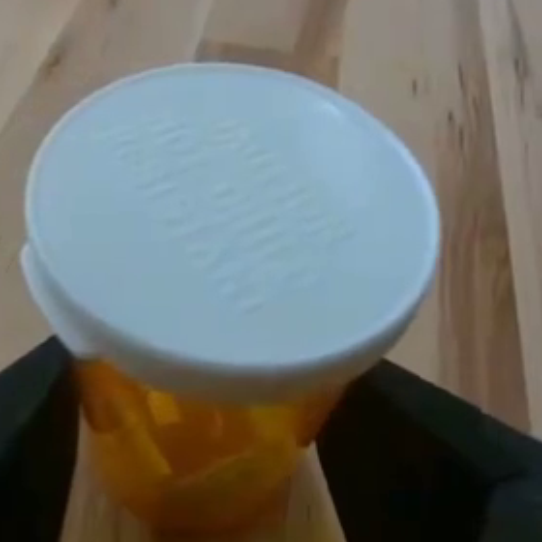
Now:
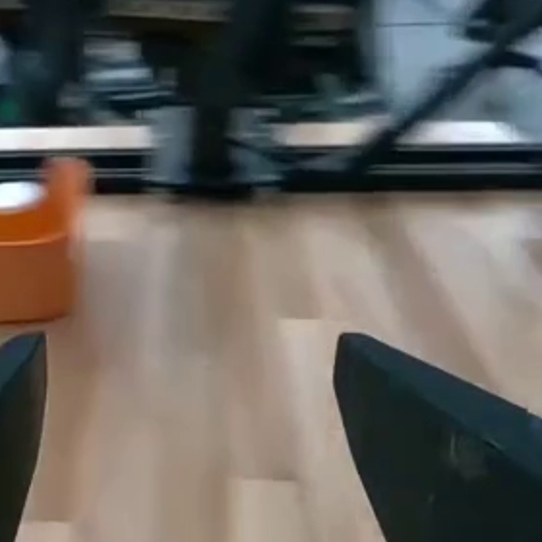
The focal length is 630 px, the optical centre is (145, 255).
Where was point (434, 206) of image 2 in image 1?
out of view
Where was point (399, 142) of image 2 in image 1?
out of view
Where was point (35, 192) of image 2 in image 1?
out of view
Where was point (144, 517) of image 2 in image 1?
out of view
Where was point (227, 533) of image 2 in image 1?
[331, 29]
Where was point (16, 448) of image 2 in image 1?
on the gripper
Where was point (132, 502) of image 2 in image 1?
out of view
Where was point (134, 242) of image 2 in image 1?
out of view
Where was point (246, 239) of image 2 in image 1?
out of view
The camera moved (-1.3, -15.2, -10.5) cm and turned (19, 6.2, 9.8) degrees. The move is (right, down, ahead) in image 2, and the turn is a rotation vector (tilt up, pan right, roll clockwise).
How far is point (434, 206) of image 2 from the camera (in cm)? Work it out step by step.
In image 1: out of view, so can't triangulate
Depth by eye: about 59.2 cm
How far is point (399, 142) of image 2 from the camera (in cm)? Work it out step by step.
In image 1: out of view, so can't triangulate
Depth by eye: about 59.6 cm
